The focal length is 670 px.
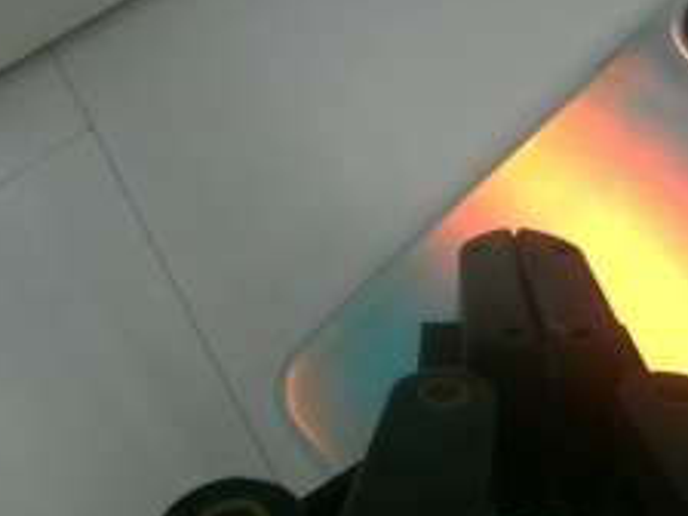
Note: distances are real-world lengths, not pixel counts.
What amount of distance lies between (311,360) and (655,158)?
0.08 m

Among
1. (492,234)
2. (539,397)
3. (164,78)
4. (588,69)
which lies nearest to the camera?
(539,397)

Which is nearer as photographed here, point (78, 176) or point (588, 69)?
point (588, 69)

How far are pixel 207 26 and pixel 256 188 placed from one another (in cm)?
4.3

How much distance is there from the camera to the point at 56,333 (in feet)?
0.52

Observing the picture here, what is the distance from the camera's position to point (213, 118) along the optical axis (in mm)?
159

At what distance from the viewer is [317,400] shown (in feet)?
0.46

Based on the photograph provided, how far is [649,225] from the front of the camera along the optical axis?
13.1cm

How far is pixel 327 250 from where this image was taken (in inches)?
5.78

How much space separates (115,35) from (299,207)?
0.06 meters

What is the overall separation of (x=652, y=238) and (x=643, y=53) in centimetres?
4.2

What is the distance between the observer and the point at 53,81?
6.74 inches

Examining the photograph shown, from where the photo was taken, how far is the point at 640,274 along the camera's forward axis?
0.13 meters

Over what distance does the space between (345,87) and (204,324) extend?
0.200 feet

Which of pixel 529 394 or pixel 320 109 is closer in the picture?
pixel 529 394

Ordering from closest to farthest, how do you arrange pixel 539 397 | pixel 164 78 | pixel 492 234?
pixel 539 397
pixel 492 234
pixel 164 78

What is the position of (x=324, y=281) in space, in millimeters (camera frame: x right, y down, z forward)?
(-4, 5, 146)

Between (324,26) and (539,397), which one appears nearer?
(539,397)

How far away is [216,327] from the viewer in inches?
5.89

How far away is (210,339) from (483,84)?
0.267 ft

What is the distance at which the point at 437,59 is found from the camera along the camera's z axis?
0.15m

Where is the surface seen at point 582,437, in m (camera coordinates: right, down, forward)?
(0.028, 0.021, 0.075)

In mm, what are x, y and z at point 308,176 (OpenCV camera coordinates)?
(-7, -18, 151)
